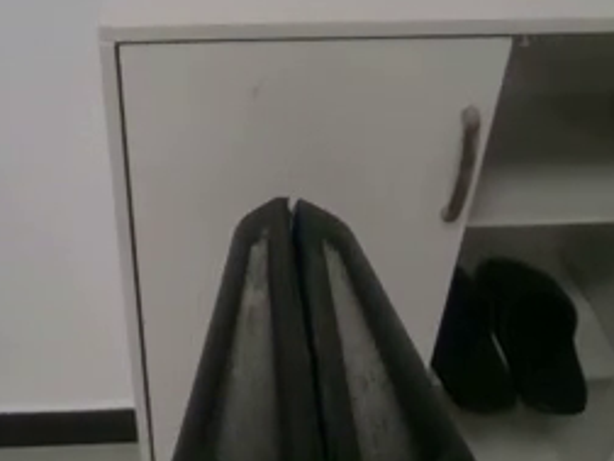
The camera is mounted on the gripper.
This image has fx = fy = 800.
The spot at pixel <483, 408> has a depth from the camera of 83.3 centimetres.
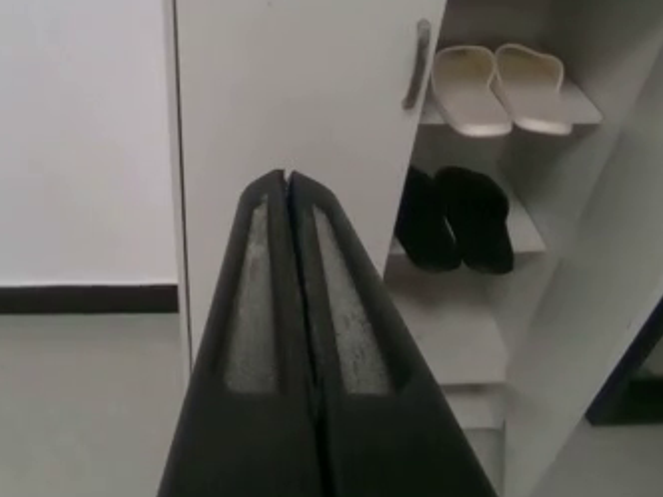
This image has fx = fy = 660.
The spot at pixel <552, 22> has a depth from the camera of 98.2 centimetres.
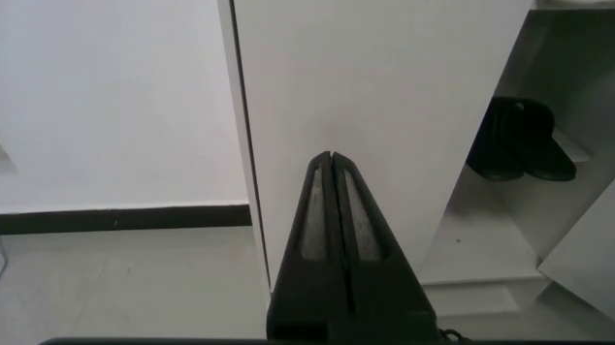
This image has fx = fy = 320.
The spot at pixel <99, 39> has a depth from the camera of 54.4 centimetres.
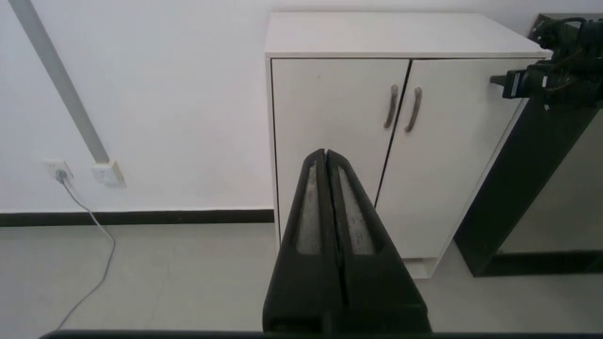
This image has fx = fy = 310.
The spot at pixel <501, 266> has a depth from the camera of 110.7 centimetres.
